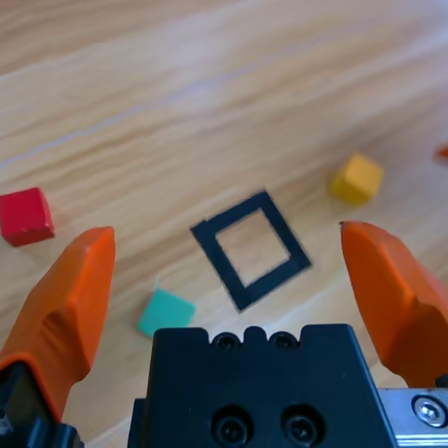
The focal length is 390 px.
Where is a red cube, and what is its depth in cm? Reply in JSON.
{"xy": [23, 216], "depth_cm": 34.7}
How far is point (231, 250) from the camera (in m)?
0.413
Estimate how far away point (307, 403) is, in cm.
6.6
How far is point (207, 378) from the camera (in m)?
0.071
